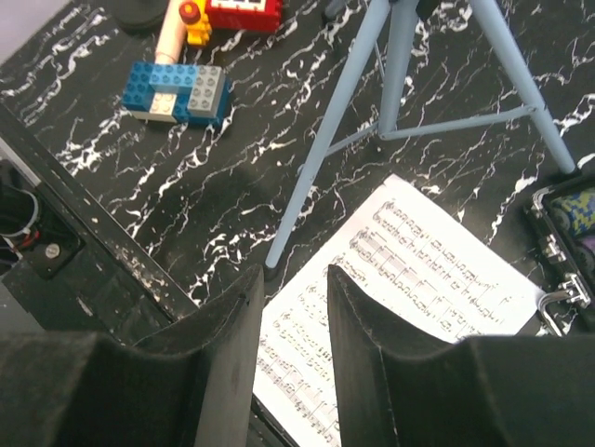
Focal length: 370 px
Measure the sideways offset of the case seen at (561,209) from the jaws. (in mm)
right 268 mm
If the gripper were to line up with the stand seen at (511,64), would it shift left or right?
right
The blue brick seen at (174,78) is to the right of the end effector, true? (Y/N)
N
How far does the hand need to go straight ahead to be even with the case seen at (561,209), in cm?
approximately 16.9 cm
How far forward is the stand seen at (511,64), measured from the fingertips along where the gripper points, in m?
approximately 0.190 m
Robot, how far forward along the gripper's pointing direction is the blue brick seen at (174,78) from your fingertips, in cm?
approximately 37.4 cm
